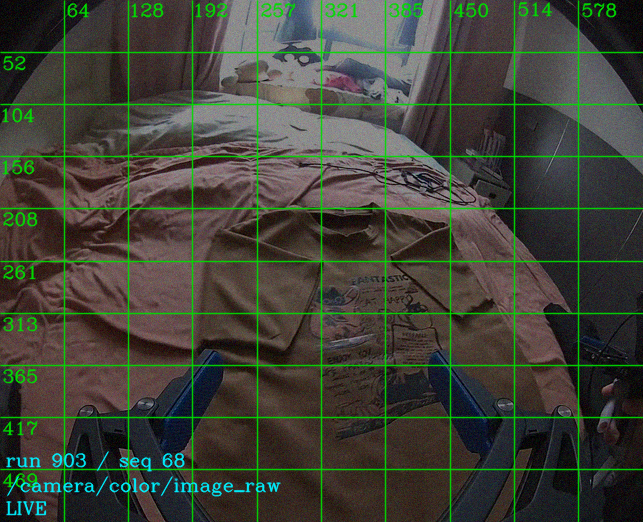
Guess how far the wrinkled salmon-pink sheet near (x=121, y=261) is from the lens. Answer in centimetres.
34.5
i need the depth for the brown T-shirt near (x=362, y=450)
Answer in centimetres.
21.9
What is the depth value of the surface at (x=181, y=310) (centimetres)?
31.2
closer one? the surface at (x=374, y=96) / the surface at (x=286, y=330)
surface at (x=286, y=330)
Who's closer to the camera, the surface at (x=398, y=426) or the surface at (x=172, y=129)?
surface at (x=398, y=426)
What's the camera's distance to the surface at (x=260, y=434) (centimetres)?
21.4
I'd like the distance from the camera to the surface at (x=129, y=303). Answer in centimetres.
29.5
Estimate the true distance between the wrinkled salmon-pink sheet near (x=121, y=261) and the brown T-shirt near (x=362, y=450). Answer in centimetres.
48.7
